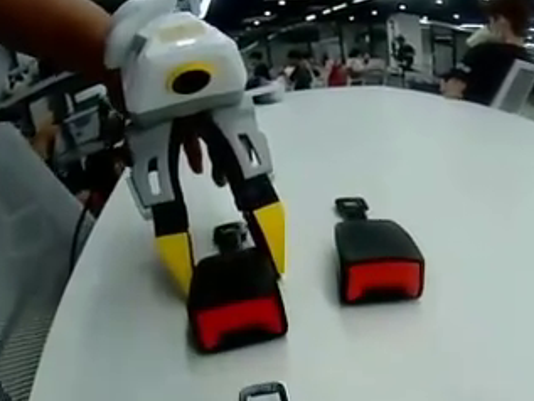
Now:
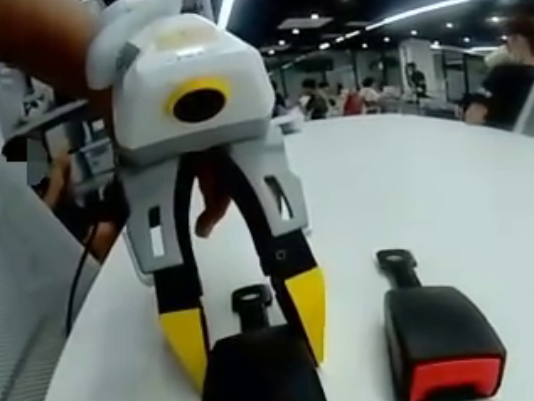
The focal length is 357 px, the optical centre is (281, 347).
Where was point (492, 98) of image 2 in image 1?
[471, 74]
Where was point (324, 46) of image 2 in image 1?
[310, 17]
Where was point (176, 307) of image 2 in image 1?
[169, 232]
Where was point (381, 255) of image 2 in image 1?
[339, 201]
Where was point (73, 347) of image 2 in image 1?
[75, 282]
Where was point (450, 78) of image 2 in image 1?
[438, 52]
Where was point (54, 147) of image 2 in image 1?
[38, 119]
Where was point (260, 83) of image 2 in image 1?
[236, 65]
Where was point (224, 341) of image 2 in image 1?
[206, 259]
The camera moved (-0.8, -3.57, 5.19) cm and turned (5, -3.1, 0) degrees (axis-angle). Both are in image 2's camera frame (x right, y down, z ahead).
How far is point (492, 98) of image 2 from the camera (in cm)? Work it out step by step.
Match in image 1: (471, 74)
Lens distortion: too large to triangulate
Depth by eye ≈ 93.7 cm
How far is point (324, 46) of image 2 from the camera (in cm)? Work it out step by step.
Match in image 1: (310, 17)
Lens distortion: too large to triangulate
Depth by eye ≈ 435.1 cm
